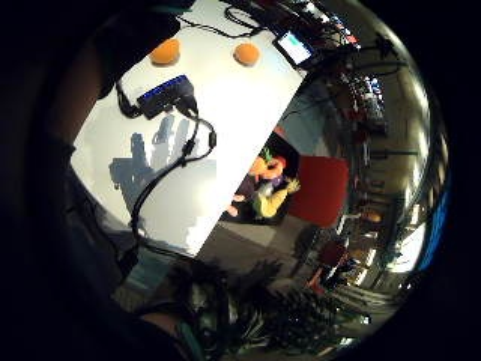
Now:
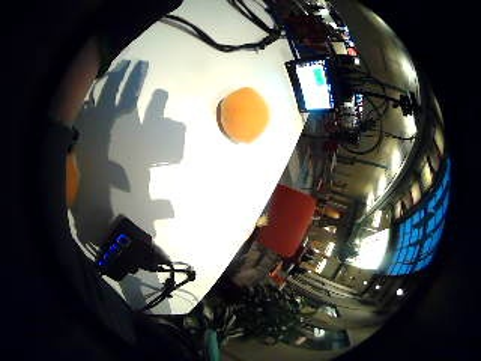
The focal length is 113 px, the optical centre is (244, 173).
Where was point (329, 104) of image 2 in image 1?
[307, 54]
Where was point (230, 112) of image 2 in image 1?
[239, 53]
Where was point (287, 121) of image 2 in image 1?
[283, 70]
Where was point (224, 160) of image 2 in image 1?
[240, 73]
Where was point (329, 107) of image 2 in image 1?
[308, 55]
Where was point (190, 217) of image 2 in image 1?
[219, 91]
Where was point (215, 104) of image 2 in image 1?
[233, 54]
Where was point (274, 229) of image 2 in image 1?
[304, 200]
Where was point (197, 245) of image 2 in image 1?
[221, 115]
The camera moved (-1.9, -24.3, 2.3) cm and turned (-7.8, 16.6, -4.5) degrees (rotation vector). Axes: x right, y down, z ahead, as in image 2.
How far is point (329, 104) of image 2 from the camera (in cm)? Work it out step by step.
In image 1: (307, 54)
Lens distortion: too large to triangulate
Estimated depth: about 18.6 cm
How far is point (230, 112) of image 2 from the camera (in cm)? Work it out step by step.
In image 1: (239, 53)
Lens distortion: too large to triangulate
Estimated depth: about 11.2 cm
